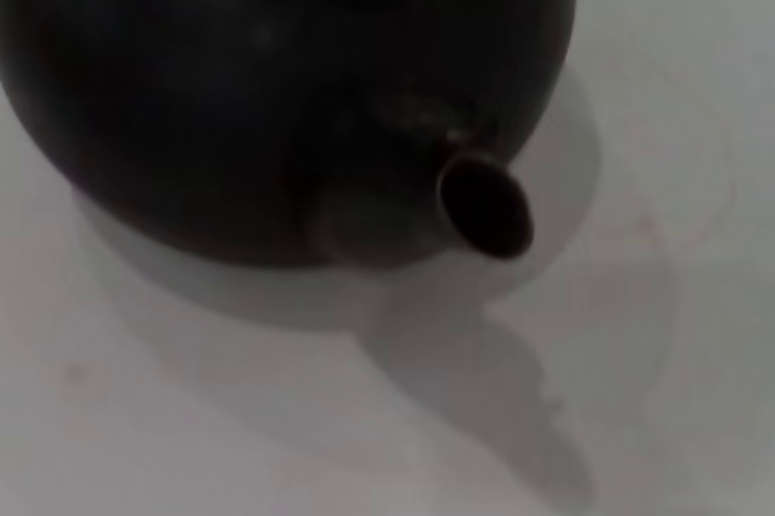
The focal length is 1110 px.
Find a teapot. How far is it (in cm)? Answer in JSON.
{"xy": [235, 65], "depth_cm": 21.0}
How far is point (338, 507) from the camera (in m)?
0.24
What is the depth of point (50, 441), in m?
0.25
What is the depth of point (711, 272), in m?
0.28
